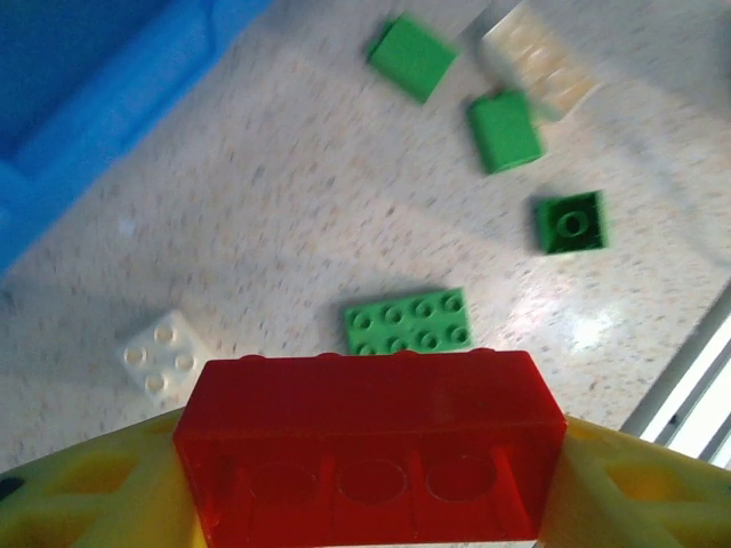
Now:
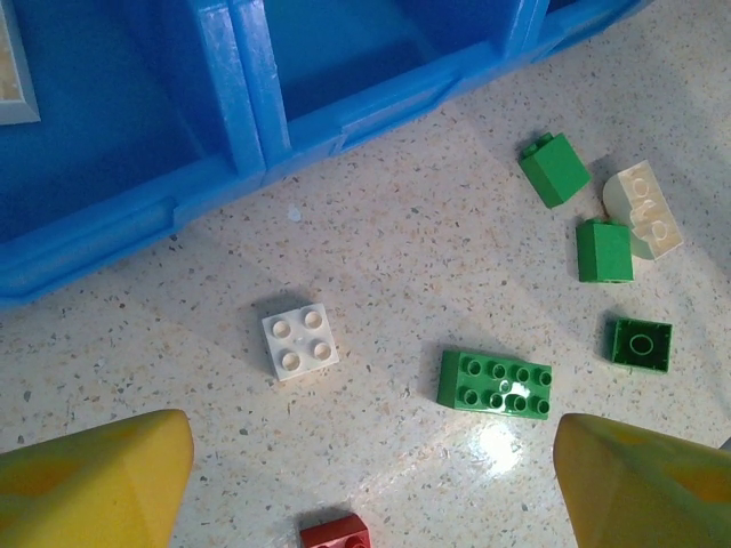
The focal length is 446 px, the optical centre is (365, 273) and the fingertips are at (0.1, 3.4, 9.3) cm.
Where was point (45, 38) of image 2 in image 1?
out of view
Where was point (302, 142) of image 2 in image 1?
[39, 167]
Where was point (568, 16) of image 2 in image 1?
out of view
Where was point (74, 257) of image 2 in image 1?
out of view
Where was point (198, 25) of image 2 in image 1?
out of view
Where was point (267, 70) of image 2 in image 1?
out of view
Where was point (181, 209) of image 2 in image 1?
out of view
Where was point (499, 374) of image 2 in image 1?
[397, 317]
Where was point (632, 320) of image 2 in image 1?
[559, 199]
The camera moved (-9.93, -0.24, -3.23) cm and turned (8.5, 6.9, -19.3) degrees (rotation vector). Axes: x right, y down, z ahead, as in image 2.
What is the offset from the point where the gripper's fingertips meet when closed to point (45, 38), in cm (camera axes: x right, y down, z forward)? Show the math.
Match in image 1: out of view, so can't triangulate
Estimated depth: about 21.2 cm
Right of the camera: about -15.4 cm
Down from the camera: about -11.3 cm
From the fingertips = (right, down, depth) - fingertips = (-15.4, -11.3, 21.2) - (0.1, 3.4, 9.3) = (-15.5, -14.7, 11.9) cm
Is that point where the fingertips would close? no
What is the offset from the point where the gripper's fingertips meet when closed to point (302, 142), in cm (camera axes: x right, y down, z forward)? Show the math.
Match in image 1: (39, 167)
Lens distortion: small
Corrected for the turn = (39, 167) rotated by (-8.5, -6.9, 19.3) degrees = (14, 112)
Disparity in x = 14 - 302 = -288 px
Pixels from centre = 14 - 365 = -351 px
Depth = (focal length * move right - pixels from centre * move ahead) / disparity = (446 * (-9.93) - (-351) * (-3.23)) / (-288) = (-4428.78 - 1133.73) / (-288) = -5562.51 / (-288) = 19.3 cm
Right of the camera = (x - centre x) * depth / focal length = (302 - 365) * 19.3 / 446 = -2.7 cm
Down from the camera = (y - centre y) * depth / focal length = (142 - 273) * 19.3 / 446 = -5.7 cm
From the fingertips = (right, down, depth) - fingertips = (-2.7, -5.7, 19.3) - (0.1, 3.4, 9.3) = (-2.8, -9.1, 10.0) cm
Is that point where the fingertips would close? no
